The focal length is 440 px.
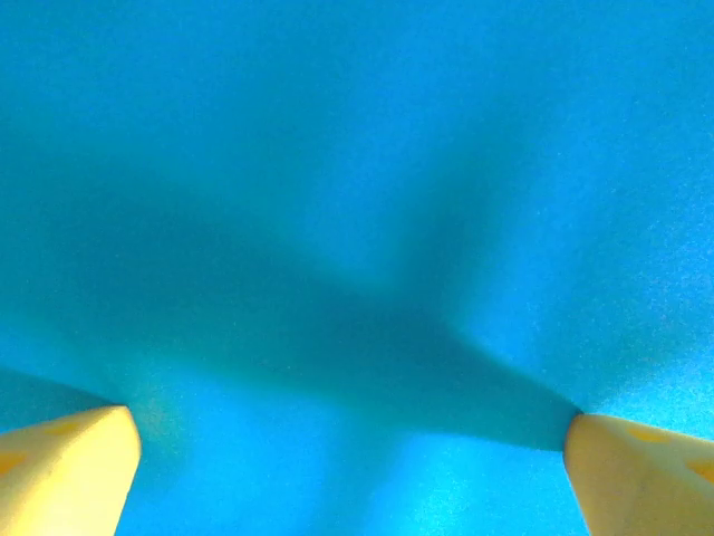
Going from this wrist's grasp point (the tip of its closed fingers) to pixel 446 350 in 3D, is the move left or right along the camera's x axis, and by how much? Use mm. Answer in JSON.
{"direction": "right", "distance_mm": 17}

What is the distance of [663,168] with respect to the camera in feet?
0.212

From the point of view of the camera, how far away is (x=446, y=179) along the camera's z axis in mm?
66

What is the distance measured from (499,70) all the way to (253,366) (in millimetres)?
65

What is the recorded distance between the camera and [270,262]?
0.074 m

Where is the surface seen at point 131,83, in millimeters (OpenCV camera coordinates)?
(-31, -27, 61)

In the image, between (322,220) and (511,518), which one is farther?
(511,518)

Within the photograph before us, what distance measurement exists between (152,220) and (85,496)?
51mm

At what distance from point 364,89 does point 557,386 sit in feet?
0.217

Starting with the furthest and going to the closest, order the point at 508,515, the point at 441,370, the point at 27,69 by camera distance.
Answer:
the point at 508,515 > the point at 441,370 > the point at 27,69

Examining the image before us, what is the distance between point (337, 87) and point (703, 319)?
0.245ft

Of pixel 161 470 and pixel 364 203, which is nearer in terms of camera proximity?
pixel 364 203

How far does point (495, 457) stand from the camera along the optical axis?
0.095 m

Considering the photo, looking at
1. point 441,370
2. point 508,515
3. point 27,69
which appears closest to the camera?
point 27,69

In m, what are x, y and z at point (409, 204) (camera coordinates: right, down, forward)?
(0.009, -0.010, 0.068)

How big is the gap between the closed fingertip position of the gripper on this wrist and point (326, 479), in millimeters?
16

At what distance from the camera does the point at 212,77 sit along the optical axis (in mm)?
60

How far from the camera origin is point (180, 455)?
9.8cm

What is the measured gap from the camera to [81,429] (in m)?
0.079

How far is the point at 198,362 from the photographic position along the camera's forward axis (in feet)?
0.278

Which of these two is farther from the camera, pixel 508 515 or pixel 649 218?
pixel 508 515

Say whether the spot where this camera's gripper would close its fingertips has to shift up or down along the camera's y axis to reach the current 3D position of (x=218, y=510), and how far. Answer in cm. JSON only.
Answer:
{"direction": "down", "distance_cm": 2.5}

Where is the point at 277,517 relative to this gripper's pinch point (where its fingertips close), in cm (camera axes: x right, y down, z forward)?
(-1.9, 2.7, 1.4)

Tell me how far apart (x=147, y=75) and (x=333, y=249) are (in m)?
0.037

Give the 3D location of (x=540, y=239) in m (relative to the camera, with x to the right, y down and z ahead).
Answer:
(0.031, -0.005, 0.071)

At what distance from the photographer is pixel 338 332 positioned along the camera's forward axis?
0.264ft

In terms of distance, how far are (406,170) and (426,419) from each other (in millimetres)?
52
